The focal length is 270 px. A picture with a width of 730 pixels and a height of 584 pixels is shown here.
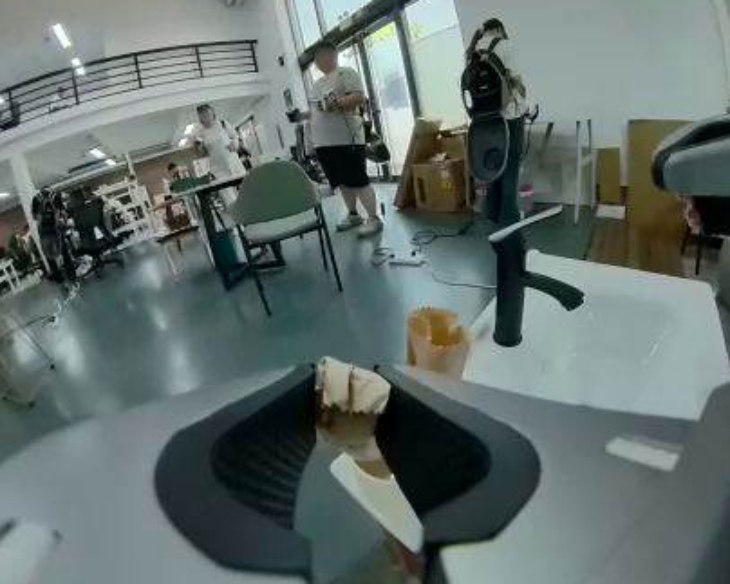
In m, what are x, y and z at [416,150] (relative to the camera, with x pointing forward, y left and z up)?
(2.415, -0.530, 1.362)

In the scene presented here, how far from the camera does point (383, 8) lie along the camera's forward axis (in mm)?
2394

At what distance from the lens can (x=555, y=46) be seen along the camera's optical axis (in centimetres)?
147.6

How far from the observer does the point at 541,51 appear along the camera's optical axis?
1.582m

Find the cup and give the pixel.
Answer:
[436, 340]

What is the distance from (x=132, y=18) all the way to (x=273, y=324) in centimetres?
665.8

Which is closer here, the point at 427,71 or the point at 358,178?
the point at 358,178

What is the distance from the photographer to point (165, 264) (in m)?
2.654

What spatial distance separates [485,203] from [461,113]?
62.64 inches

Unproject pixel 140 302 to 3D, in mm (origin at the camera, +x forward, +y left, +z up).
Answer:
(1901, 1872, -178)

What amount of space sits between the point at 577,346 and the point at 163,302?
2.384m

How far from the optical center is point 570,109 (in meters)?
1.733

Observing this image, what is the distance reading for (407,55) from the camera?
269.8cm

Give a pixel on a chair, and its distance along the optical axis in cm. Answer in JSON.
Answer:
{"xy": [282, 208], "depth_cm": 123.1}

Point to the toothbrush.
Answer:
(378,499)

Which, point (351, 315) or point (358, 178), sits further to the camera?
point (358, 178)

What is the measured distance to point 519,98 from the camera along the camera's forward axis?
1.428 metres

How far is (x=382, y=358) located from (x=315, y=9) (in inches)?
216.19

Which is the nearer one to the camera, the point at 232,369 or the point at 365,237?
the point at 232,369

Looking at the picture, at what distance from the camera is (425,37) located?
2.436 metres
